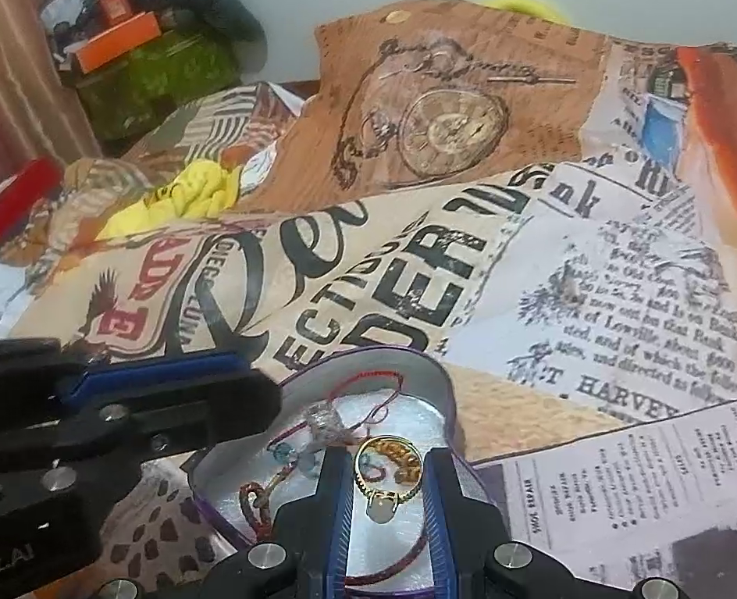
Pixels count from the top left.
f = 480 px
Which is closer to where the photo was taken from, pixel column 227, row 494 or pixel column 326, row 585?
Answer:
Pixel column 326, row 585 is nearer.
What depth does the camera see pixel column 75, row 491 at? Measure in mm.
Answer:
Its depth is about 69 mm.
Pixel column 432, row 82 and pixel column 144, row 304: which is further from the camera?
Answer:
Looks like pixel column 432, row 82.
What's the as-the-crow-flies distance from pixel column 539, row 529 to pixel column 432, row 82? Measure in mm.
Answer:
About 522 mm.
